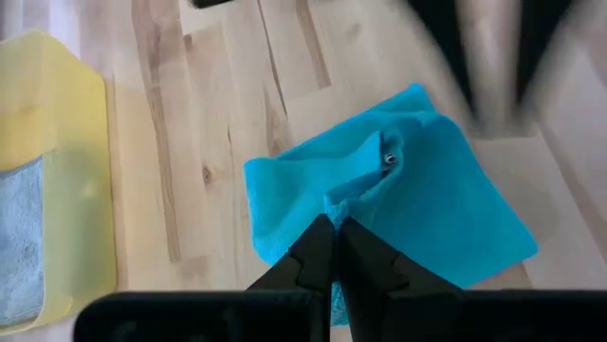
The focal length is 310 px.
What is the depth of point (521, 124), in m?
0.216
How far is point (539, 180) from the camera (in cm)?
20.6
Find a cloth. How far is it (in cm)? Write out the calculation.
Pixel: (22, 280)
Opposite edges: (21, 166), (21, 320)
Apparent size = 320 - 166 = 154 px
Real size ~ 14.6 cm
Distance from the camera = focal length * real size / apparent size = 310 * 14.6 / 154 = 29.4 cm
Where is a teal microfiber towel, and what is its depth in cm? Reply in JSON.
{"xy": [451, 208], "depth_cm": 20.8}
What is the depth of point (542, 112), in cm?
21.4
